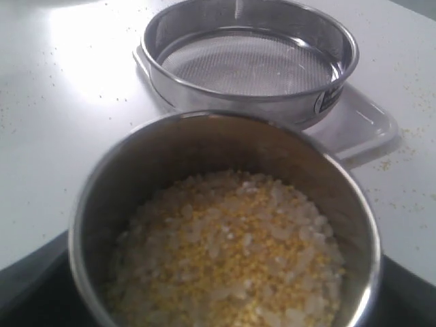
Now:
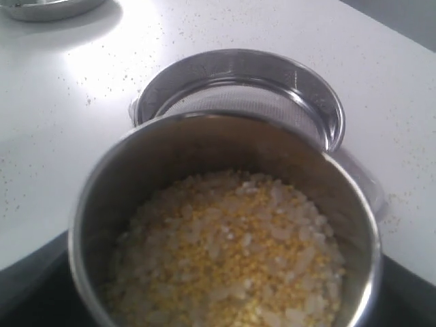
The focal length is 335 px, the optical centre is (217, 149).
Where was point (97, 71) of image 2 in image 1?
[99, 24]
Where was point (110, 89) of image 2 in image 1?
[112, 38]
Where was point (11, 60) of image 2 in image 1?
[12, 13]
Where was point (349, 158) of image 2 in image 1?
[359, 97]
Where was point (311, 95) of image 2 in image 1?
[321, 38]
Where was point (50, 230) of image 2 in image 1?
[47, 150]
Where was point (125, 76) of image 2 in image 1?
[129, 29]
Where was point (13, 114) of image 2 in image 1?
[12, 54]
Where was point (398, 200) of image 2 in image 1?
[412, 135]
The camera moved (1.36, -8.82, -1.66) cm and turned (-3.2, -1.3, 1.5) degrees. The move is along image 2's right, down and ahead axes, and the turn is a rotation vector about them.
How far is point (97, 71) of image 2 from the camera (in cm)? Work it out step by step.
Same point in image 1: (99, 24)
Lens distortion: small
Without the rotation = (99, 24) rotated by (3.2, 1.3, -1.5) degrees = (101, 6)
Shift in y = 6 - 71 = -65 px
Pixels from centre = 6 - 149 = -143 px
Depth = (focal length · move down - pixels from centre · move ahead) / shift = (335 · (-8.82) - (-143) · (-1.66)) / (-65) = (-2954.7 - 237.38) / (-65) = -3192.08 / (-65) = 49.1 cm
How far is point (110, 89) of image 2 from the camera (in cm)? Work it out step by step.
Same point in image 1: (112, 38)
Lens distortion: small
Without the rotation = (112, 38) rotated by (3.2, 1.3, -1.5) degrees = (115, 20)
Shift in y = 20 - 89 = -69 px
Pixels from centre = 20 - 149 = -129 px
Depth = (focal length · move down - pixels from centre · move ahead) / shift = (335 · (-8.82) - (-129) · (-1.66)) / (-69) = (-2954.7 - 214.14) / (-69) = -3168.84 / (-69) = 45.9 cm
